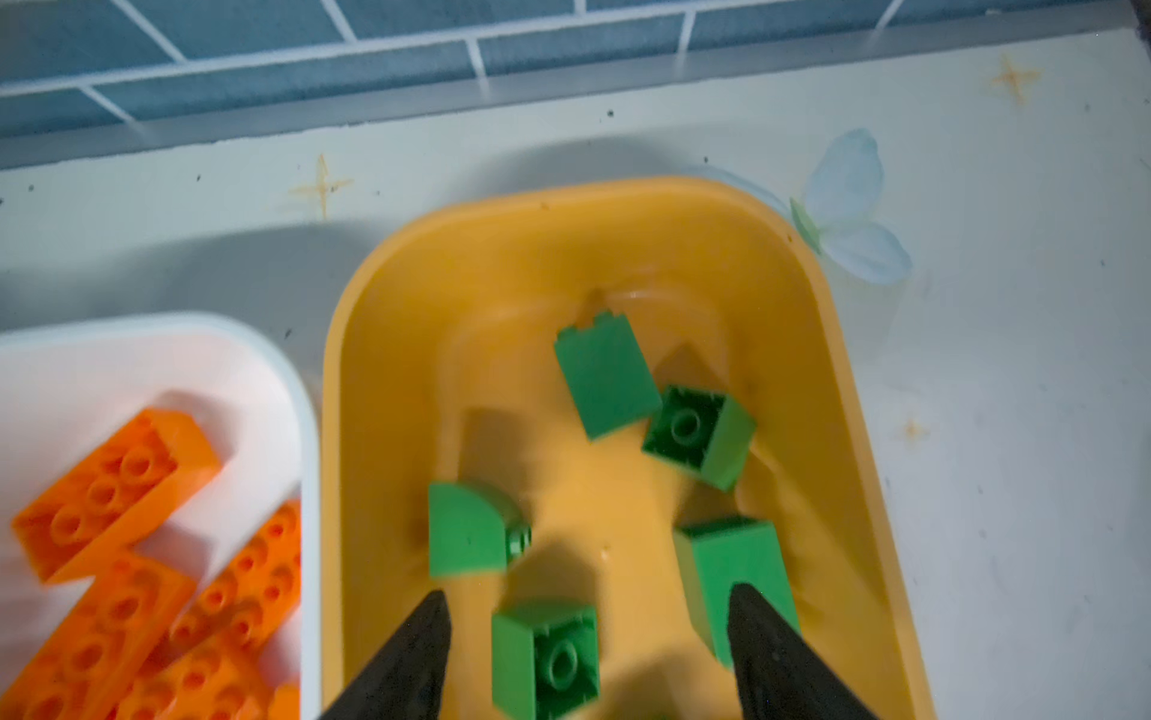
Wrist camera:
Would the green brick near column 613, row 388 make it through a 0.05 m-wide passage? (Y/N)
Y
Need depth of the green brick near column 613, row 388 from the camera. [metres]
~0.158 m
How far is the orange oblong plastic brick near column 117, row 496 from me, looking through this camera (metres)?
~0.162 m
